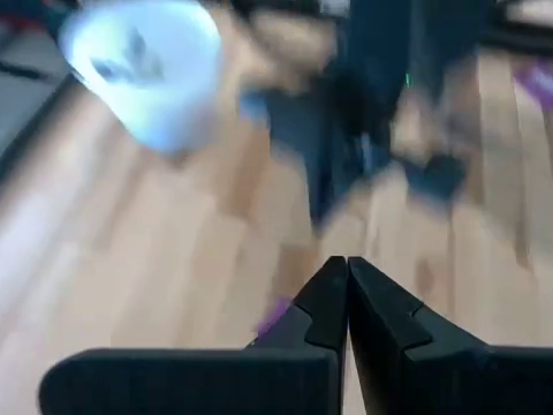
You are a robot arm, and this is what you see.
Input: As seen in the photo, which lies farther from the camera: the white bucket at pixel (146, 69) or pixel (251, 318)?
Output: The white bucket at pixel (146, 69).
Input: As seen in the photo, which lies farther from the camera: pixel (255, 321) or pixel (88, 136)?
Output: Pixel (88, 136).
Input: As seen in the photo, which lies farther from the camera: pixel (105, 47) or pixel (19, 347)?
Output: Pixel (105, 47).
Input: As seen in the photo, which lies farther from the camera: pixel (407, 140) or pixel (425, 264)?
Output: Pixel (407, 140).
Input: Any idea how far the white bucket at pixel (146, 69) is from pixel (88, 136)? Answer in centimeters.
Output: 10.9 cm.
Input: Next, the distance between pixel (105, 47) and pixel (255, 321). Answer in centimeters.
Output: 33.2 cm.
